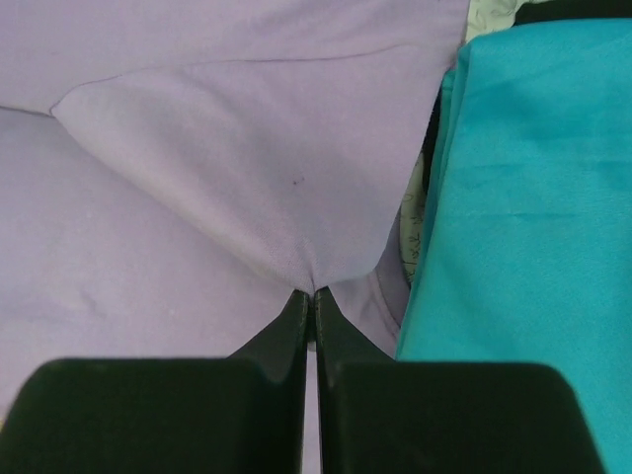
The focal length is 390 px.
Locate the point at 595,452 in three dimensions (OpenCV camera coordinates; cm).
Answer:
(2.2, 1.6, 3.0)

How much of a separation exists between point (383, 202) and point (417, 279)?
0.168 feet

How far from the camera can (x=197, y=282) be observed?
270 millimetres

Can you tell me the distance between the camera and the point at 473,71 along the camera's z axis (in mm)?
158

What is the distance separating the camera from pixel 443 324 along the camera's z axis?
18.7 cm

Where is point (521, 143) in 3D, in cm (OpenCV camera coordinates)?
(8.7, -4.1, 16.3)

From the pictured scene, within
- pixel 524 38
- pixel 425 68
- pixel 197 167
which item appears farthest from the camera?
pixel 425 68

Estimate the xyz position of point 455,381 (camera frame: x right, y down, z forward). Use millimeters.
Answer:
(12, 12, 33)

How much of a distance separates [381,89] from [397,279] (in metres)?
0.121

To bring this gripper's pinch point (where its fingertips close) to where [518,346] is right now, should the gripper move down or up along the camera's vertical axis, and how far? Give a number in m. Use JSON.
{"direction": "down", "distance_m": 0.027}

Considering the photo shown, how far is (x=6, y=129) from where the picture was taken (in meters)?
0.263

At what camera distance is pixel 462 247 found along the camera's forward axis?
0.184m

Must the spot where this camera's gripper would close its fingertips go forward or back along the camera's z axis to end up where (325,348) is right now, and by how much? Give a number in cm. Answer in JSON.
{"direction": "back", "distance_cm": 6.4}

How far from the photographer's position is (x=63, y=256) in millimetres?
275

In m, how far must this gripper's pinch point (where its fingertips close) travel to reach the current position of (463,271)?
0.080

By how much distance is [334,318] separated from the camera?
0.344 feet

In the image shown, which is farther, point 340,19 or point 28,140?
point 28,140

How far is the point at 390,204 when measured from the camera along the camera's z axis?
231 mm

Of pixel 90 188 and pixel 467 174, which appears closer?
pixel 467 174

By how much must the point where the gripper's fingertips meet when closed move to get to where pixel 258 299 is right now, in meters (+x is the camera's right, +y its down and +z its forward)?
(-0.039, 0.021, 0.120)

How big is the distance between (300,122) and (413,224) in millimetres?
96

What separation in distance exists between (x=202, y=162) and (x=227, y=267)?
8.6cm

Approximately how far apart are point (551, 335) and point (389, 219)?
10.1cm

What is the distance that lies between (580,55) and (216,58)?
0.194 meters

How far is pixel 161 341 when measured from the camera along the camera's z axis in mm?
280

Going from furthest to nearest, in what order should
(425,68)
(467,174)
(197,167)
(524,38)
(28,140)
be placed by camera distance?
(28,140)
(425,68)
(197,167)
(467,174)
(524,38)

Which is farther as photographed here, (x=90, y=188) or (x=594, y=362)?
(x=90, y=188)
